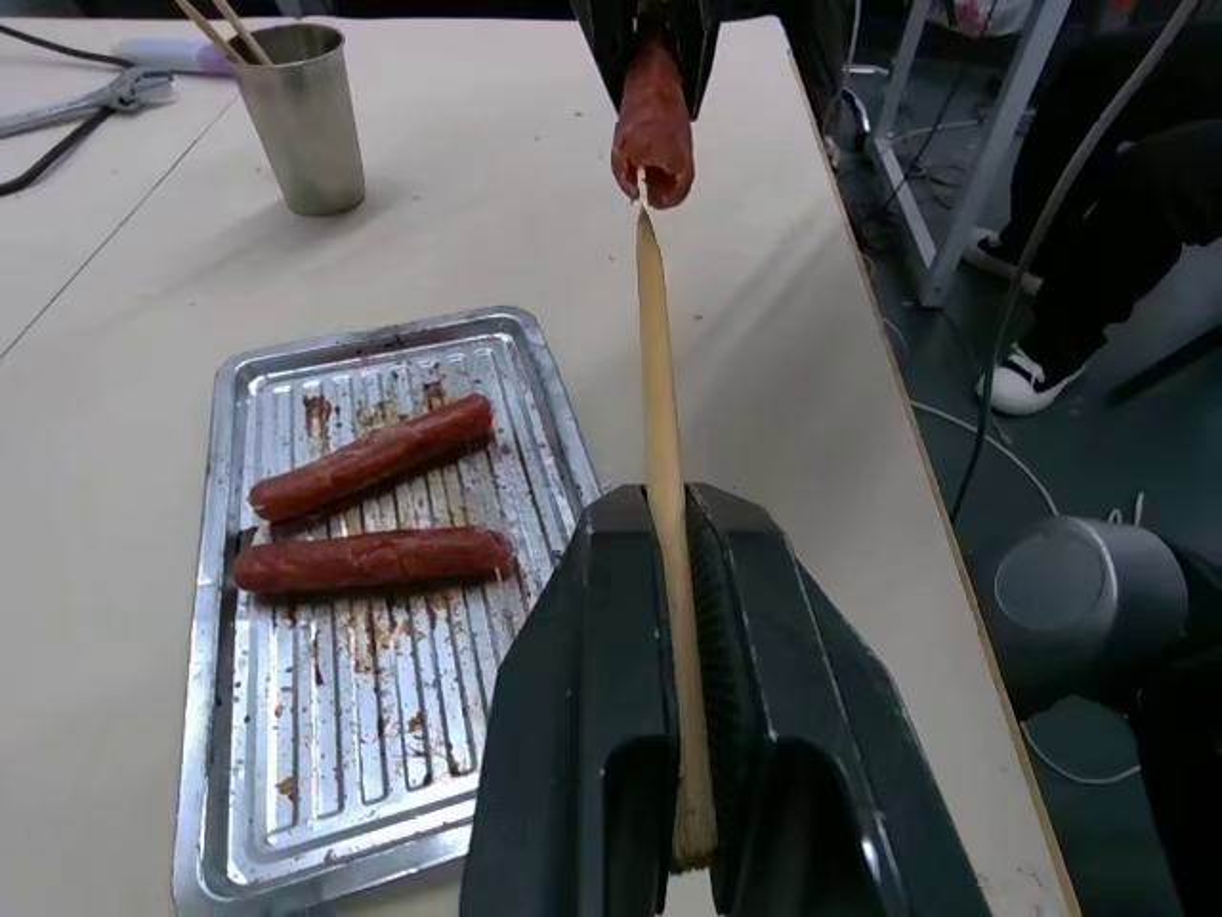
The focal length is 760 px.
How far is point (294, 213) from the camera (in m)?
0.43
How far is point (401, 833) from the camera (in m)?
0.19
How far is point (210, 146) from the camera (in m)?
0.49
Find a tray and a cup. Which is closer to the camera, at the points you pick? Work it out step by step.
Tray: at (333, 734), depth ≈ 21.3 cm
Cup: at (298, 96), depth ≈ 38.2 cm
Compare the depths: 21.3 < 38.2
Closer to the camera: tray
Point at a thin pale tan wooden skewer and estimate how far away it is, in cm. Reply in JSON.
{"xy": [694, 845], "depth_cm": 6.6}
